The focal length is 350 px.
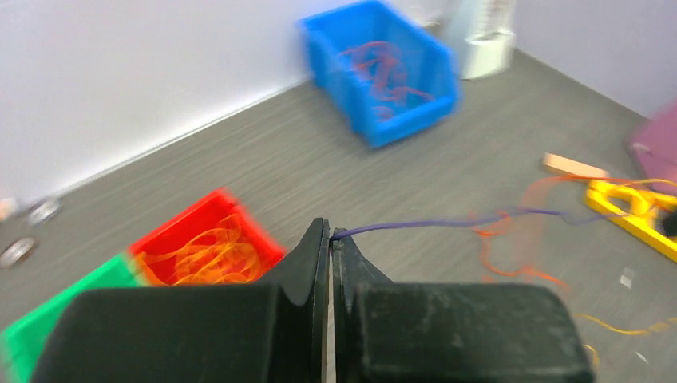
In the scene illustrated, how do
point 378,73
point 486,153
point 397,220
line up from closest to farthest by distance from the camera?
point 397,220, point 486,153, point 378,73

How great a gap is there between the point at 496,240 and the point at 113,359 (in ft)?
1.528

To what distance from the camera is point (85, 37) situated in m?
0.427

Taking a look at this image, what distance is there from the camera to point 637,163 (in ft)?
1.629

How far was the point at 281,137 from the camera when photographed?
562mm

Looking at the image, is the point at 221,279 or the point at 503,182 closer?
the point at 221,279

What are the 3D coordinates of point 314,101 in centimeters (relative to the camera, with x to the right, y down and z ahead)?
(-4.2, -16.1, 61.2)

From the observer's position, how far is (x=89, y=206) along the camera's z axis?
0.498 m

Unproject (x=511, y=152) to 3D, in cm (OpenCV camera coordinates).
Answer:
(26.3, -6.0, 52.1)

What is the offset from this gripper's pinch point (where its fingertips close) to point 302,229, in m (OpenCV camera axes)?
(-0.044, 0.031, 0.310)

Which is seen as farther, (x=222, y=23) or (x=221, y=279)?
(x=222, y=23)

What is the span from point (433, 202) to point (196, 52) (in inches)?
16.35

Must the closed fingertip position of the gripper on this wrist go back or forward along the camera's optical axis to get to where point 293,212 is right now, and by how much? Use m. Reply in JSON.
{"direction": "forward", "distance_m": 0.327}

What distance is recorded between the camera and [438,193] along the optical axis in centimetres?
48.4

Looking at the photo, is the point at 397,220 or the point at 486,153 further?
the point at 486,153

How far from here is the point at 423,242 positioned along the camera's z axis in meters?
0.440

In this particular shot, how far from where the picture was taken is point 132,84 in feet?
1.619

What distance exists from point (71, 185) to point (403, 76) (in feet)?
1.842

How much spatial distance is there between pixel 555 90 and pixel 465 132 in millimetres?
204

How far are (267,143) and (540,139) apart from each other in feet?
1.408

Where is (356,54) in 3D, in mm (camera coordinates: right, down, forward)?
(33, -253, 633)

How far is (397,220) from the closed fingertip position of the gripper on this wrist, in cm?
32.2

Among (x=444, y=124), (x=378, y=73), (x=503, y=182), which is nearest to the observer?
(x=503, y=182)

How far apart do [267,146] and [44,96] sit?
0.293m

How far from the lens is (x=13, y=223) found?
1.598 feet

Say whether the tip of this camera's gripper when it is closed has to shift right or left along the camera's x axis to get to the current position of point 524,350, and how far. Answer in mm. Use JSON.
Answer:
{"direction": "right", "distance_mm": 20}

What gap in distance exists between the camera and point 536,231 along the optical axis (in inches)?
17.39
